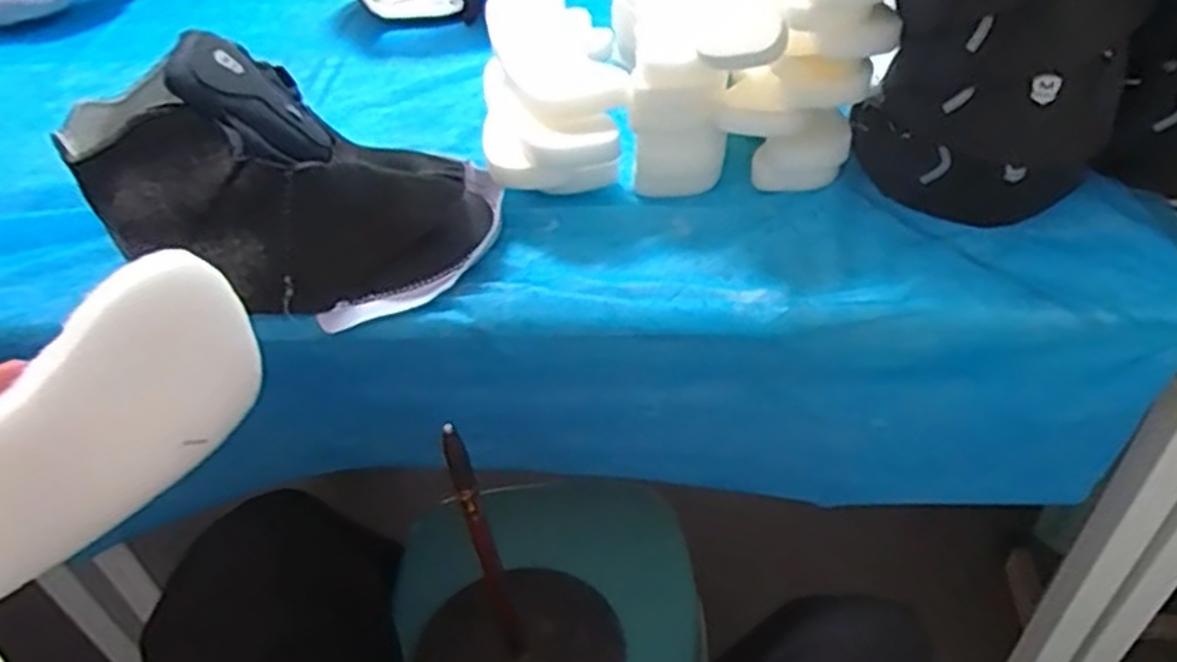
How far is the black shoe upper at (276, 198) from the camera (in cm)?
59.2
